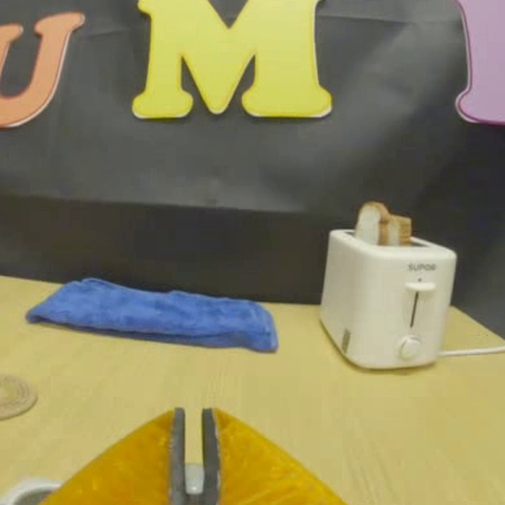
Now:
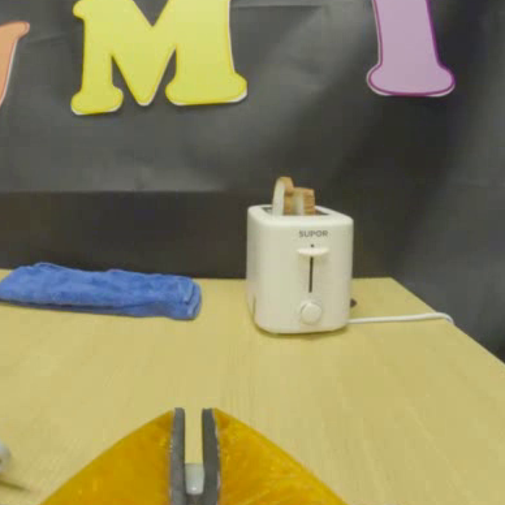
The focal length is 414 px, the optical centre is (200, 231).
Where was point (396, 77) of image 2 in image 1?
[483, 104]
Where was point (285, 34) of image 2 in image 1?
[372, 49]
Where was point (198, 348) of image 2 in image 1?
[283, 382]
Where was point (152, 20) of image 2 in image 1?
[229, 21]
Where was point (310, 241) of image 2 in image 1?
[418, 275]
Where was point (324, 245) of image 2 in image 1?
[432, 280]
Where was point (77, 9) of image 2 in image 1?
[143, 4]
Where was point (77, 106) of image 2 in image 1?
[139, 108]
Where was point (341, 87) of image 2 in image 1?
[429, 110]
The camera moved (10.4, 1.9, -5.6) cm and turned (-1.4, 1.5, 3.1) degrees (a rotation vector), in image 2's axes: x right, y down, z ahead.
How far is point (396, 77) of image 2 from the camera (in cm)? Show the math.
Same point in image 1: (483, 104)
Lens distortion: too large to triangulate
Depth by eye ≈ 58.8 cm
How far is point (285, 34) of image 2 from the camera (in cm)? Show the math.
Same point in image 1: (372, 49)
Lens distortion: too large to triangulate
Depth by eye ≈ 65.1 cm
